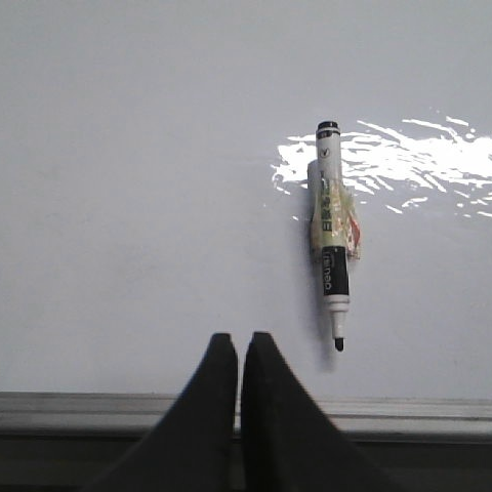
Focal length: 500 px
From the hand's current position, the whiteboard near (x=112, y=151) is to the left.
Depth-wise, along the approach, the whiteboard lies in front of the fingers by 232 millimetres.
